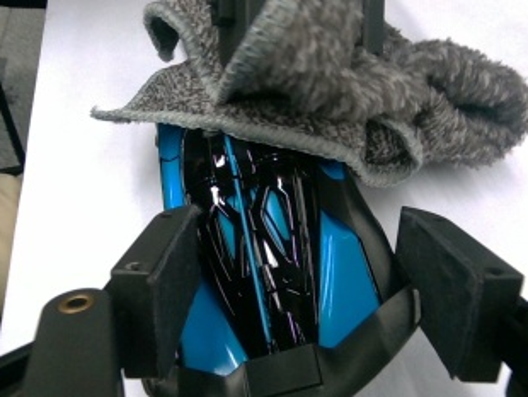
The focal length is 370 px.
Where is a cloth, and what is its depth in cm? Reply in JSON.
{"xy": [413, 106], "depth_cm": 11.9}
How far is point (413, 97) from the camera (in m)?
0.12
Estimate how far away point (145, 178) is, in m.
0.16
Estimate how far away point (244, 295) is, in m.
0.09
